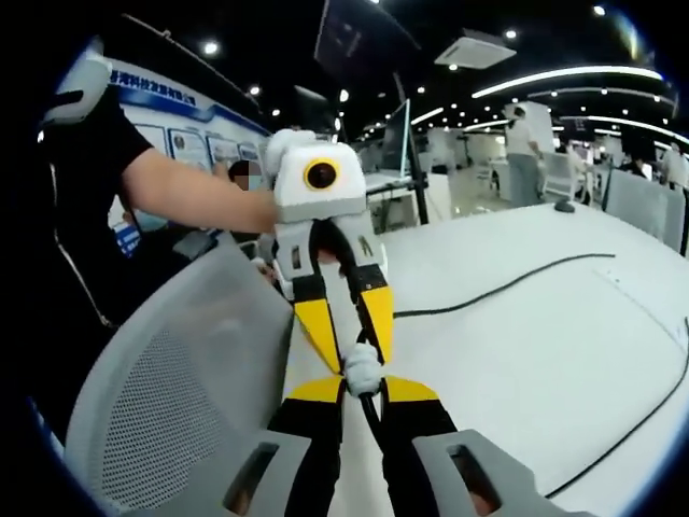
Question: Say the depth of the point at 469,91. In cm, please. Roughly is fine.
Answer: about 354 centimetres

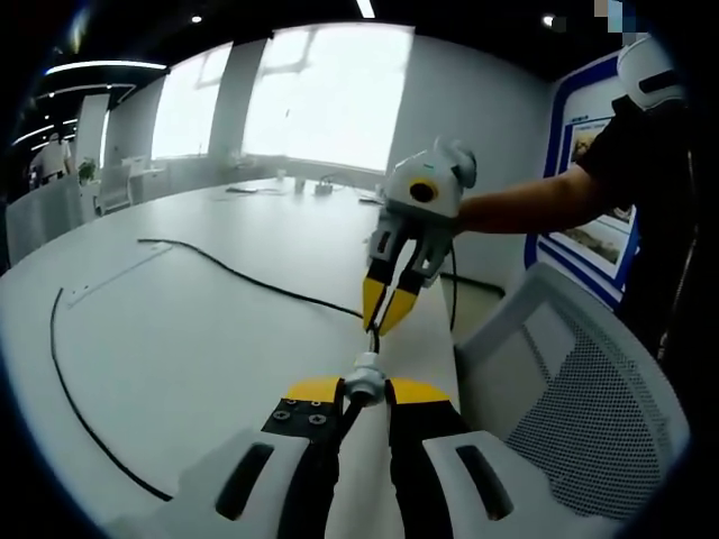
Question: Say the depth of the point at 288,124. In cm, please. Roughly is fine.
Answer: about 221 centimetres

